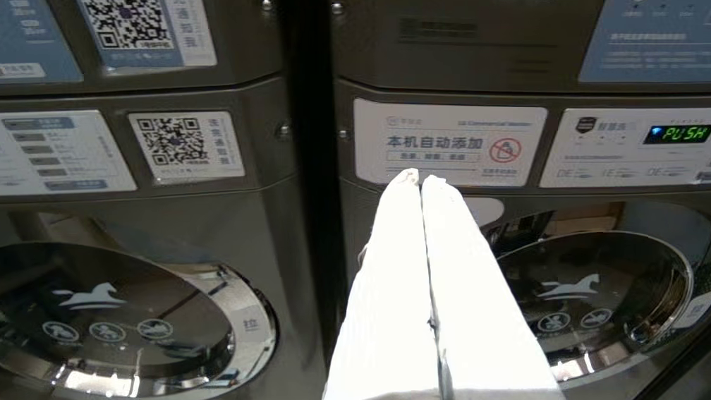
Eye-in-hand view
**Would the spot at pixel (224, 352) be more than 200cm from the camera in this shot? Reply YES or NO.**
NO.

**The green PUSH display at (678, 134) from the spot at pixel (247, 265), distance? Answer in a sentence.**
distance from the green PUSH display at (678, 134) to the spot at pixel (247, 265) is roughly 53.7cm

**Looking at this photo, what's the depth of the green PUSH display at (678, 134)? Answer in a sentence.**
Seen from the camera, the green PUSH display at (678, 134) lies at a depth of 46.7cm.

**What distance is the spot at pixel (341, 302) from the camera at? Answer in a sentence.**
The photo places the spot at pixel (341, 302) at a depth of 77.9cm.

